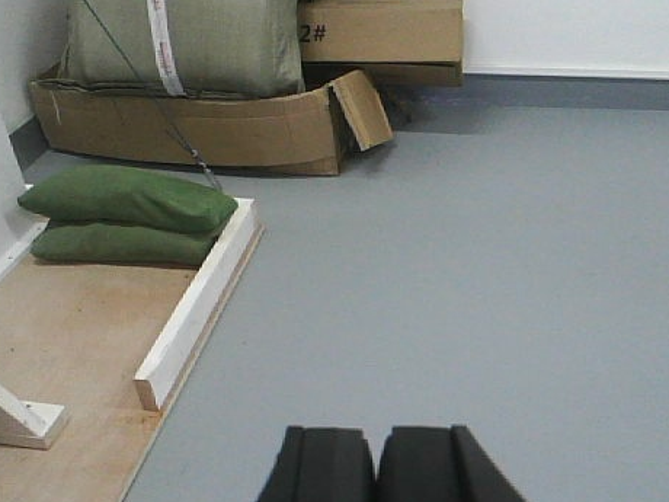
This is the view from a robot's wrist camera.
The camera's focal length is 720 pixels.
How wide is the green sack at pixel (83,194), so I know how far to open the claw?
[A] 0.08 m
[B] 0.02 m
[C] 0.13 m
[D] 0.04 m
C
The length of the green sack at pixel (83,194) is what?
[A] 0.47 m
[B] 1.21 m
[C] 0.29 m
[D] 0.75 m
A
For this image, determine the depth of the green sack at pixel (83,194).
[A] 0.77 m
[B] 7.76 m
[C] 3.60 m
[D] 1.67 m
D
